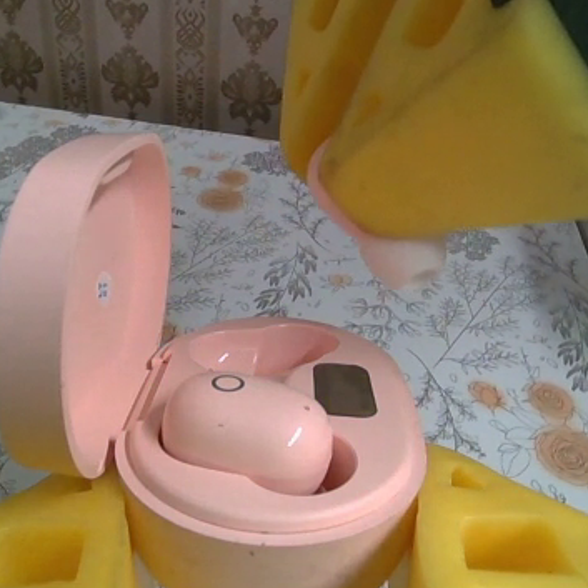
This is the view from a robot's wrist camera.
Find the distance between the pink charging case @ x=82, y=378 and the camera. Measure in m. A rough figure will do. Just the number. 0.08
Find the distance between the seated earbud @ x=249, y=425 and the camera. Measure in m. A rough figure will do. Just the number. 0.08
